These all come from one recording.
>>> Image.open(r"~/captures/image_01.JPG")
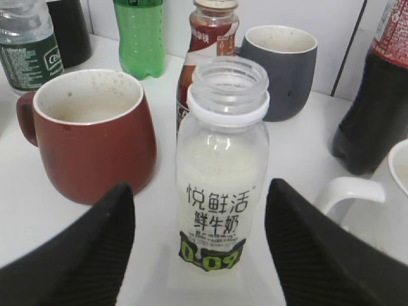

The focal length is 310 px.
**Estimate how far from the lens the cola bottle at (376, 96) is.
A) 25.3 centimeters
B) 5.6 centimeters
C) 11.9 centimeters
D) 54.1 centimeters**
A

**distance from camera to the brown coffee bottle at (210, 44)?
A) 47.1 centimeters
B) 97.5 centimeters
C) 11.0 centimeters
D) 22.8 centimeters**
D

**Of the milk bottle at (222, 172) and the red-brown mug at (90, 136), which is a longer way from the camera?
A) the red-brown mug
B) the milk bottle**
A

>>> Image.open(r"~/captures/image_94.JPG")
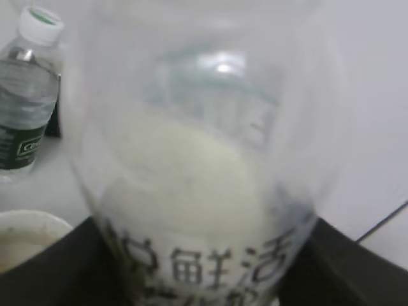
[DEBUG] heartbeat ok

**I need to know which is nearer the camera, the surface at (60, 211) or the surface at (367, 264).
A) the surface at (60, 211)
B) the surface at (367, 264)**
B

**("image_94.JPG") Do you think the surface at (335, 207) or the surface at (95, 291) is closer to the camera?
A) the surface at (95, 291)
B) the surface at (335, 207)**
A

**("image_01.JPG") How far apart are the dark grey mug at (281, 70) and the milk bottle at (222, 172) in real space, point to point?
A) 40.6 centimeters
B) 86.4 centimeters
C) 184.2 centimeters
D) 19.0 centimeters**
D

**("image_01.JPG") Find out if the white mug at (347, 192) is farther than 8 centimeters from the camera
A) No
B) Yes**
B

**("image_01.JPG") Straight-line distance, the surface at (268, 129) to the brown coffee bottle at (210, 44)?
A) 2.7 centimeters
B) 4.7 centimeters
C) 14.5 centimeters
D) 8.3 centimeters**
C

